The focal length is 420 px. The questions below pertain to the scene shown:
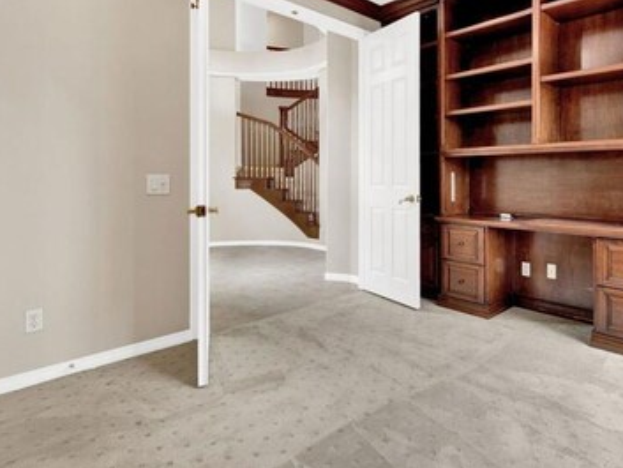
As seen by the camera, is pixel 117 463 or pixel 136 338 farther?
pixel 136 338

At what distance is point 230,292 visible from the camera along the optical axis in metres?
4.60

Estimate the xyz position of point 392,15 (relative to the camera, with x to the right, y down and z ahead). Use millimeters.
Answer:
(845, -2240, 4029)

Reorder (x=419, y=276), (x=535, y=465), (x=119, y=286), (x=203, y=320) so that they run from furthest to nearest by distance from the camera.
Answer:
1. (x=419, y=276)
2. (x=119, y=286)
3. (x=203, y=320)
4. (x=535, y=465)

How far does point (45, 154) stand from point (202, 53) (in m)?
1.06

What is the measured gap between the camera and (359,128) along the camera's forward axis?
13.8 ft

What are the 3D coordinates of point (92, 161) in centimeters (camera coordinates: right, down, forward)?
(-124, -46, 285)

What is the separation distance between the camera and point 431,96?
3981mm

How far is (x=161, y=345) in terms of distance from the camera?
10.5ft

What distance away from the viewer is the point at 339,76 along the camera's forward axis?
469 cm

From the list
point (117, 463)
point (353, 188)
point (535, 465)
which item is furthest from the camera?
point (353, 188)

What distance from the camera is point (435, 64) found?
154 inches

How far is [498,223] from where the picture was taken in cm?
313

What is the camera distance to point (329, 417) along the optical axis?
2.10 meters

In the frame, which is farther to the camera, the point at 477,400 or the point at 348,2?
the point at 348,2

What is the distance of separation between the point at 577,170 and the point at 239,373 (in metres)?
2.81

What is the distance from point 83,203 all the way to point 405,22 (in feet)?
9.06

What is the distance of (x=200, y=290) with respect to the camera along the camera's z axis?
97.4 inches

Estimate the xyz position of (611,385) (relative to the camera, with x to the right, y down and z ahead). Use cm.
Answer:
(161, 82, 207)

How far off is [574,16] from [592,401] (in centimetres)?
272

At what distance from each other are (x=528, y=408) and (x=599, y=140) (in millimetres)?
1958

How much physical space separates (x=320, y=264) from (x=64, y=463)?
4.09m

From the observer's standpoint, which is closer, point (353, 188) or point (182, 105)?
point (182, 105)
